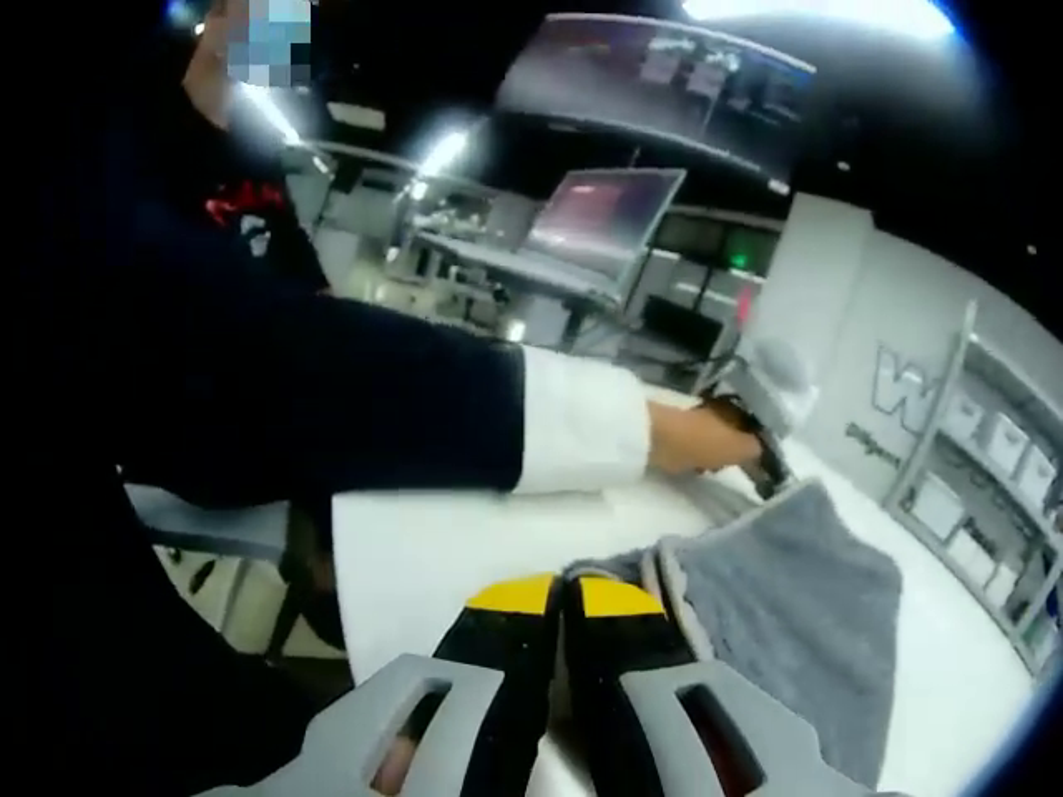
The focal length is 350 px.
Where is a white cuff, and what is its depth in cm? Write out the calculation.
Pixel: (585, 405)
Edges: (581, 490), (588, 361)
Span in the image = sqrt((588 - 581)**2 + (490 - 361)**2) = 129 px
Real span ~ 7.3 cm
Distance from the camera = focal length * real span / span in the image = 350 * 7.3 / 129 = 19.8 cm
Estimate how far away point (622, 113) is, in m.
0.449
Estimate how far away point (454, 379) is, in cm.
15.7
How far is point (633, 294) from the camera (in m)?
4.357
